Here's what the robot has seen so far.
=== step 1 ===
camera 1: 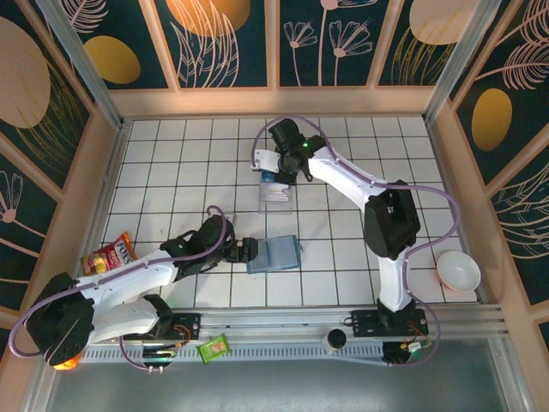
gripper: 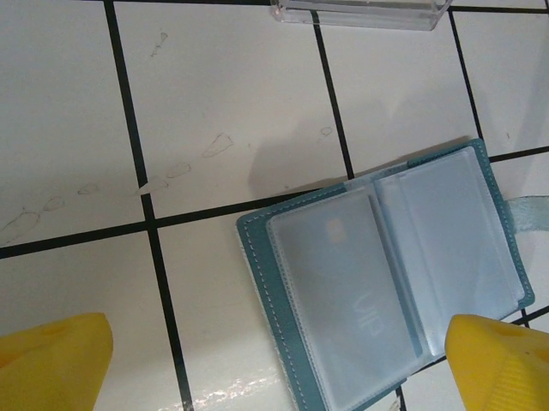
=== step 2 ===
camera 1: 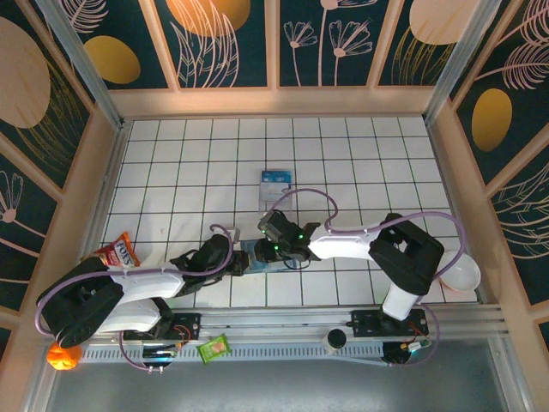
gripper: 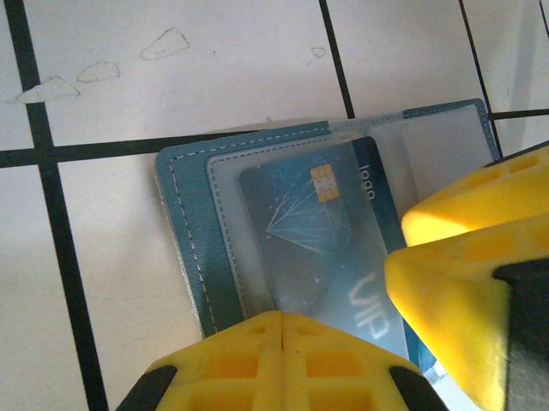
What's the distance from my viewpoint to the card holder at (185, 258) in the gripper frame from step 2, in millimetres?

87

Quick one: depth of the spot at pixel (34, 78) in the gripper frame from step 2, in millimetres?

81

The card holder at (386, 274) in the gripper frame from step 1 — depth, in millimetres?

165

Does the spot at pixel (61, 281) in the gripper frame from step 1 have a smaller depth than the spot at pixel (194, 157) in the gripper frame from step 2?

no

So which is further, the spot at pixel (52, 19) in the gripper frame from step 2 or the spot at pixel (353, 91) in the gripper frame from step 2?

spot at pixel (353, 91) in the gripper frame from step 2

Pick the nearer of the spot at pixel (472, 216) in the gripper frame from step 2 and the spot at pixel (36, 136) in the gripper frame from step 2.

spot at pixel (36, 136) in the gripper frame from step 2

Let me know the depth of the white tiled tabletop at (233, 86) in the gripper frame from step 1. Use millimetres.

159

